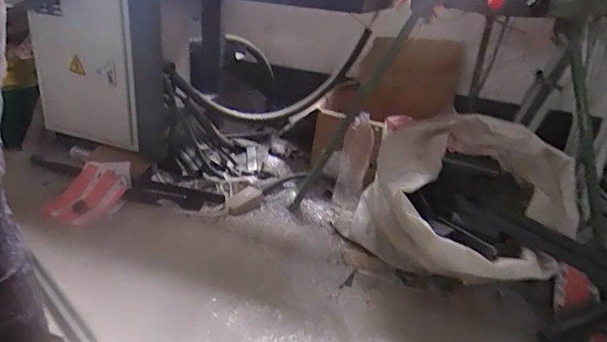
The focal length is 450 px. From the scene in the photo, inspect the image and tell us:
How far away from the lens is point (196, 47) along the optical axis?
5.830 ft

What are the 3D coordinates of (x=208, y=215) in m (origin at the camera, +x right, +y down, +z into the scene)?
(-0.280, 0.131, 1.320)

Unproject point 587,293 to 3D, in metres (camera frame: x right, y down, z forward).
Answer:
(0.676, 0.292, 1.063)

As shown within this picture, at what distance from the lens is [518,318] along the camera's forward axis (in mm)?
1008

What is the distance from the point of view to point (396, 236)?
1.09 metres

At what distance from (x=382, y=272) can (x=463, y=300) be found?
0.20m

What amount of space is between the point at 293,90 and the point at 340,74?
0.760 feet

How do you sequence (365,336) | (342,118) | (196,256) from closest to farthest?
1. (365,336)
2. (196,256)
3. (342,118)

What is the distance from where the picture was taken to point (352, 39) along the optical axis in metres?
1.64

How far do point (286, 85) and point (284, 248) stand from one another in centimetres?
83.9

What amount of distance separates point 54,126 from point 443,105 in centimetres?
143.9

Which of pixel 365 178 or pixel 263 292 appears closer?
pixel 263 292

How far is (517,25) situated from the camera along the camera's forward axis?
1.31 metres

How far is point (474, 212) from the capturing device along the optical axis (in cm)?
102.6

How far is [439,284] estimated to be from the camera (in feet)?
3.58

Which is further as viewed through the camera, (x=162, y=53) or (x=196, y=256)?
(x=162, y=53)

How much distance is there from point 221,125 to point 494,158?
39.59 inches

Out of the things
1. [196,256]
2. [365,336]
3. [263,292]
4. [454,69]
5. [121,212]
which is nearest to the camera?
[365,336]

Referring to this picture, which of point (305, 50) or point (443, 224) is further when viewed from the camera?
point (305, 50)

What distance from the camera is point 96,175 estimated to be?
1354 millimetres

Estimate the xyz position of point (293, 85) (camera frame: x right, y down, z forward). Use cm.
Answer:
(-4.0, -34.4, 180.7)

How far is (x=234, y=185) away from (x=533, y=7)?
37.30 inches

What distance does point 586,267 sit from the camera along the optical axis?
3.455ft
